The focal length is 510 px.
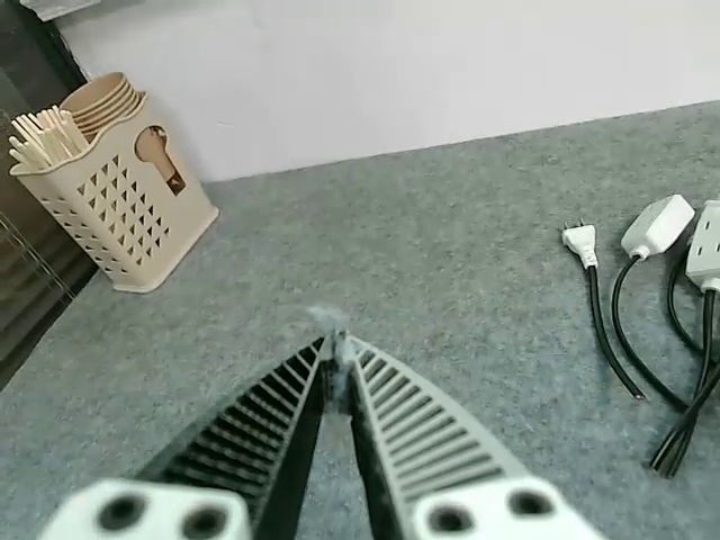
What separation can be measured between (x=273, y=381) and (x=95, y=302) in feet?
1.740

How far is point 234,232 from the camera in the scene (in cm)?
58.2

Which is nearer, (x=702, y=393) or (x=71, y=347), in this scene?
(x=702, y=393)

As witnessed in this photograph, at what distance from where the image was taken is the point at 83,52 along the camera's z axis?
587mm

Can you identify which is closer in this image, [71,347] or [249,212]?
[71,347]

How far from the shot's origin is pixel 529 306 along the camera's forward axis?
1.219 feet

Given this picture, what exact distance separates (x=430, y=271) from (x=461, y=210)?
0.084 m

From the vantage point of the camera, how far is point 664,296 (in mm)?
343

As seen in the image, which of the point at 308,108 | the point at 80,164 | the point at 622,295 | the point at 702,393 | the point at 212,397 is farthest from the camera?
the point at 308,108

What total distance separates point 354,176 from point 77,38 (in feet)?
1.149

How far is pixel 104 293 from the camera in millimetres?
570

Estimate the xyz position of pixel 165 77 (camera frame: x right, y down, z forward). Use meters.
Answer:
(-0.224, -0.222, 0.589)

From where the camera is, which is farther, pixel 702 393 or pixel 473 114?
pixel 473 114

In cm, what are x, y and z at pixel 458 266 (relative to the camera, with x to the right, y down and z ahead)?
(8.3, -0.3, 42.7)

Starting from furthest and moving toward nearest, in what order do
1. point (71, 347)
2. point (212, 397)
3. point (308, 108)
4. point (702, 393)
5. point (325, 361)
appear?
point (308, 108)
point (71, 347)
point (212, 397)
point (702, 393)
point (325, 361)

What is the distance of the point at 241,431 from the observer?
0.092 m

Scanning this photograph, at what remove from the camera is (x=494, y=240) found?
1.434 ft

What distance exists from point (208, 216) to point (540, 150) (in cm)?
38.0

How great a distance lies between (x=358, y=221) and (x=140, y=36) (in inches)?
12.58

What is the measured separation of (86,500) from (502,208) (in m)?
0.438

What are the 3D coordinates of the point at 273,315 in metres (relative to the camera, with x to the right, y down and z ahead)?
(-0.077, 0.041, 0.453)

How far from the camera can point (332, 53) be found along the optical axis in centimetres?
53.5

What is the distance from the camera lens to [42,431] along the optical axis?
0.434m
